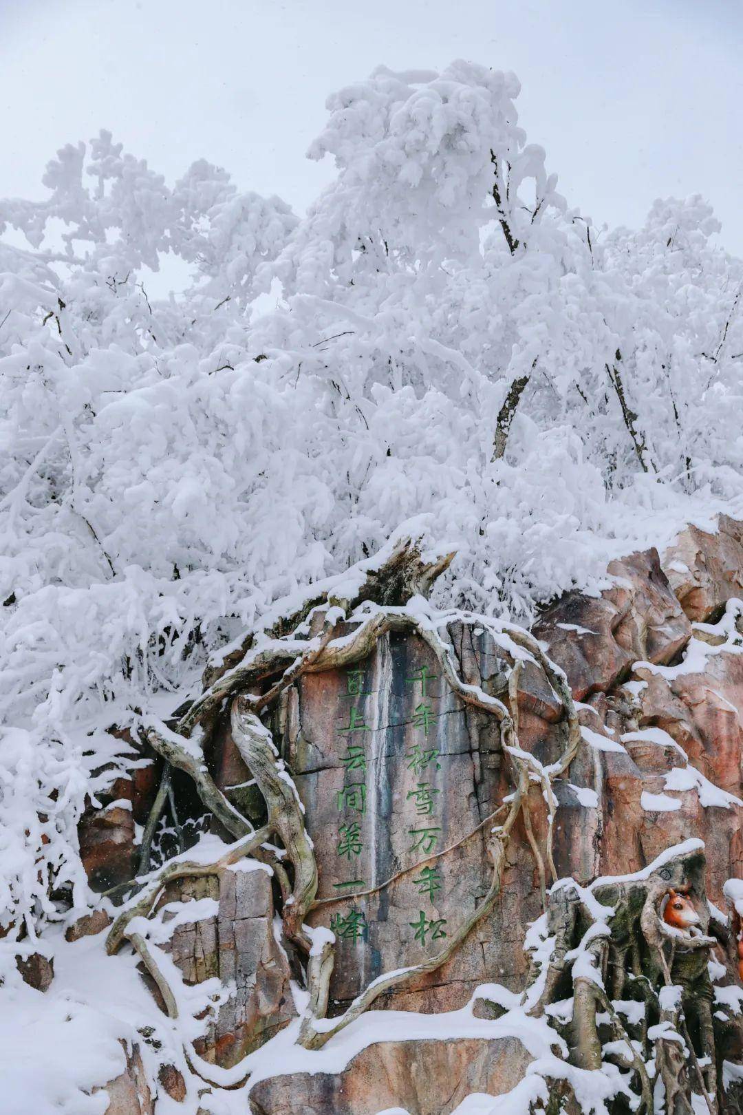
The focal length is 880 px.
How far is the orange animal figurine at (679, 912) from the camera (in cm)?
595.3
